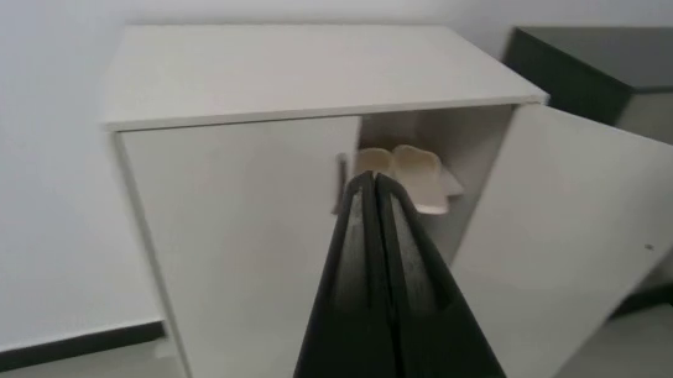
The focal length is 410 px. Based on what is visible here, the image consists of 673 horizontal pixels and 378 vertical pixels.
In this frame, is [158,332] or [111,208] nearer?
[111,208]

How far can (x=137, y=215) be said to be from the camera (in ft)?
1.489

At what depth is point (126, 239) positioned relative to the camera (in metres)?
0.817

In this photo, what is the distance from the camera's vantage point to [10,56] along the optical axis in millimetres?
592

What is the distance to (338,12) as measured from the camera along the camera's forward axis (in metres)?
0.686

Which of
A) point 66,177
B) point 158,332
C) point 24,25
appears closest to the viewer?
point 24,25

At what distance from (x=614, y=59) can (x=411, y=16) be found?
35.7cm

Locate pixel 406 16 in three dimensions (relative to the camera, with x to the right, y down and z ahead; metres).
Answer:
(0.123, -0.304, 0.723)

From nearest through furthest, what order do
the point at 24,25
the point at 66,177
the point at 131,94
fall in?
1. the point at 131,94
2. the point at 24,25
3. the point at 66,177

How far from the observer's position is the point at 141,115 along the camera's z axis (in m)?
0.394

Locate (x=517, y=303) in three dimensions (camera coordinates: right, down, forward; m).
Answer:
(0.341, 0.215, 0.749)

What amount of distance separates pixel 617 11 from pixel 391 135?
21.10 inches

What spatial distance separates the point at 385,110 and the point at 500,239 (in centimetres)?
36.2

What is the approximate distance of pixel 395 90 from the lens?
49.6 cm

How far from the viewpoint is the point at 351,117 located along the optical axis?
0.477 metres

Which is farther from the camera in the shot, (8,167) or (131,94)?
(8,167)

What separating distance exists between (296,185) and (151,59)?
9.25 inches

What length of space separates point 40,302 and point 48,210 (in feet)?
0.886

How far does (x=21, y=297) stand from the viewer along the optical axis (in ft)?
2.818

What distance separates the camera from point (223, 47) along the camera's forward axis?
0.562 m

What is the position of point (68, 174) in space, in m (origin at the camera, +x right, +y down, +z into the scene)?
(-0.474, -0.025, 0.721)

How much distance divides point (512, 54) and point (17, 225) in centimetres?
100.8

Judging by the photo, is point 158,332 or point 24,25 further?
point 158,332
